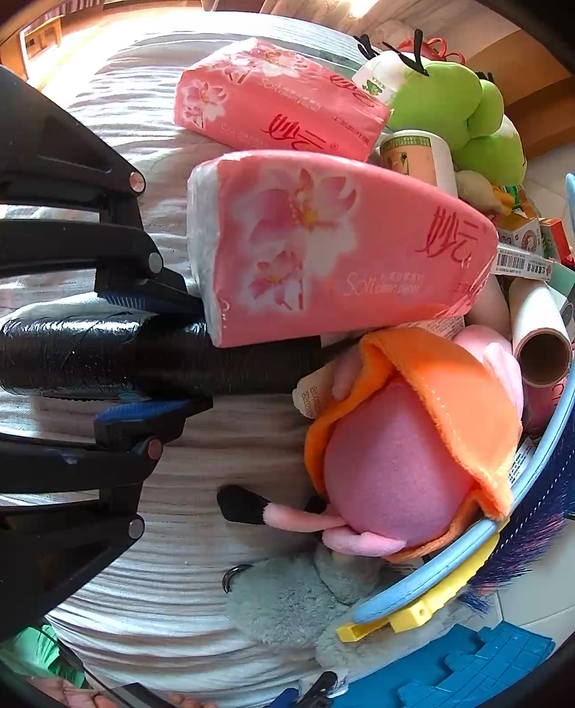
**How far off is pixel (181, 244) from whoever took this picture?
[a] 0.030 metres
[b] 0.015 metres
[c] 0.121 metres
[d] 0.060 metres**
[c] 0.121 metres

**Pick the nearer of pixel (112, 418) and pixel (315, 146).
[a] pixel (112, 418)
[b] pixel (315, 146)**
[a] pixel (112, 418)

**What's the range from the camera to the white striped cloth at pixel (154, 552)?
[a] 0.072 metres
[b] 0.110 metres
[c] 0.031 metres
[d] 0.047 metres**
[b] 0.110 metres

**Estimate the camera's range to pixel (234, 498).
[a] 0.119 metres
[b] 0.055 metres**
[a] 0.119 metres

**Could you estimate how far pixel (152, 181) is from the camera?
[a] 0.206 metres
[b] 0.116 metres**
[b] 0.116 metres

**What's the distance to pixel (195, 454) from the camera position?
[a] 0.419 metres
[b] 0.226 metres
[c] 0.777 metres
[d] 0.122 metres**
[d] 0.122 metres

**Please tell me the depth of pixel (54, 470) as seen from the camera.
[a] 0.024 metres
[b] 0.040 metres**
[b] 0.040 metres

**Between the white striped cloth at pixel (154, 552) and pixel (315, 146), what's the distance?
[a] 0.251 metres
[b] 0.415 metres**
[a] 0.251 metres

